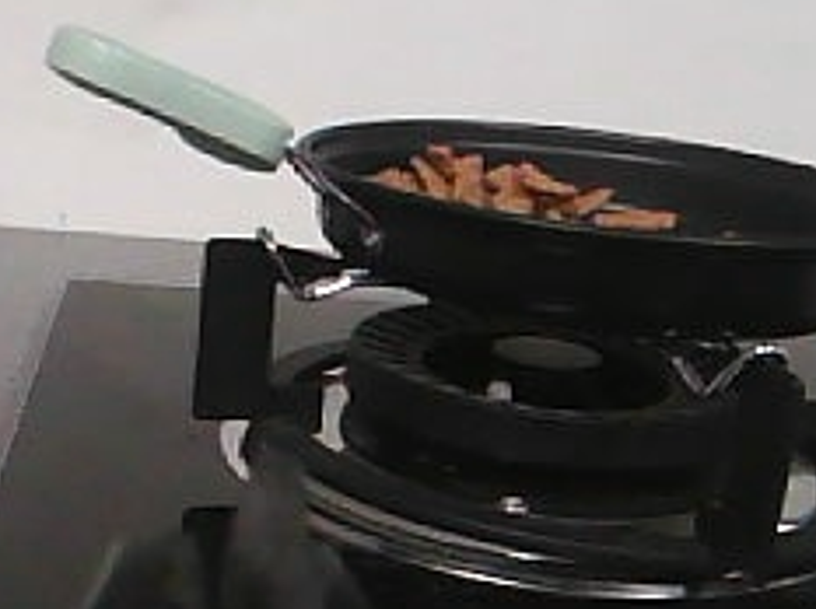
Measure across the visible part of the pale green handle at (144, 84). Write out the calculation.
True span ≈ 6.4 cm
Endpoints: (54, 39), (289, 157)
Span in pixels = √((289 - 54)² + (157 - 39)²) = 263 px
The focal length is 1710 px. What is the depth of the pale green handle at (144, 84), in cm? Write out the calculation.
Depth = focal length × true span / span in pixels = 1710 × 6.4 / 263 = 41.6 cm
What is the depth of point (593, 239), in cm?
39.3
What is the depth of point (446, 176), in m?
0.52
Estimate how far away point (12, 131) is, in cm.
73.4
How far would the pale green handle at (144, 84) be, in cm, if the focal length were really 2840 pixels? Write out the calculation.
Depth = focal length × true span / span in pixels = 2840 × 6.4 / 263 = 69.1 cm
